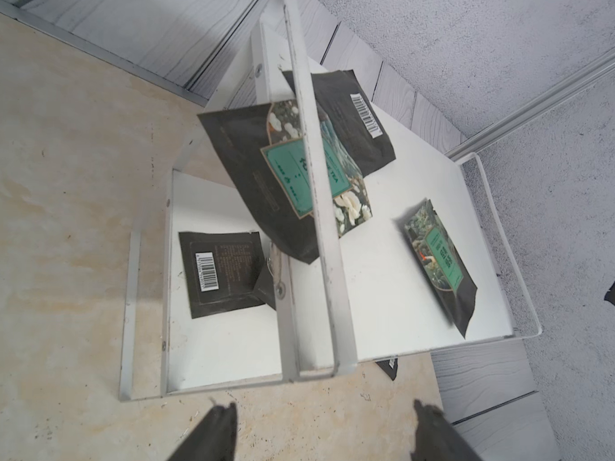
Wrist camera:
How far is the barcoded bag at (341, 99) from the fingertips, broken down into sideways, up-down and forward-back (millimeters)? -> Relative to the gripper's fingertips, the barcoded bag at (341, 99) is positioned 20 millimeters to the right, 77 millimeters up and 177 millimeters forward.
